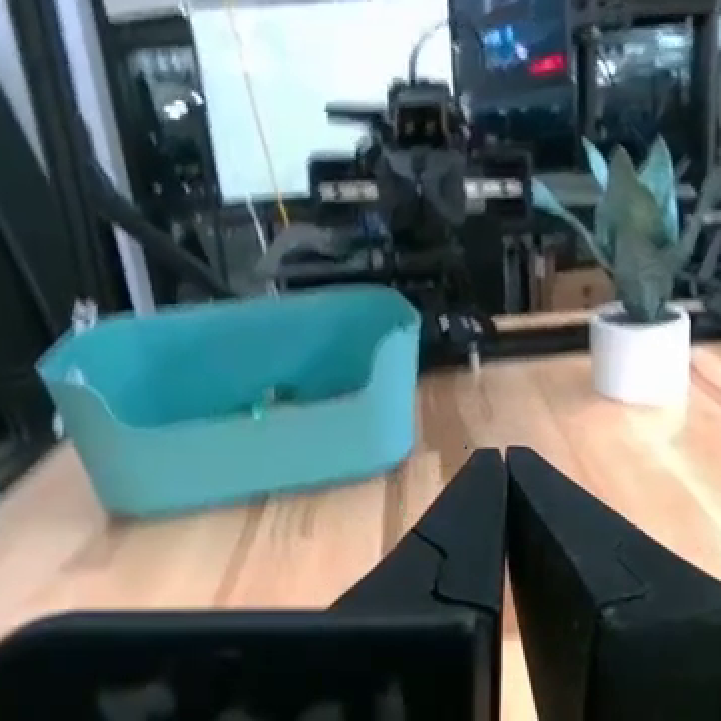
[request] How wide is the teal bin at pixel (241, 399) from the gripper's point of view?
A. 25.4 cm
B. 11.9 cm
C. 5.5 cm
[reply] A. 25.4 cm
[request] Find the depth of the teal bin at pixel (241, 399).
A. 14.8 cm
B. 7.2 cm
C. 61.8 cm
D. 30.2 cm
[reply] C. 61.8 cm
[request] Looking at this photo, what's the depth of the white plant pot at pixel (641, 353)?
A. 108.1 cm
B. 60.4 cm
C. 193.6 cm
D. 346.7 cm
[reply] B. 60.4 cm
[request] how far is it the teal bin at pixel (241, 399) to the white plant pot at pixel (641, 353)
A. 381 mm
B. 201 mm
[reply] A. 381 mm
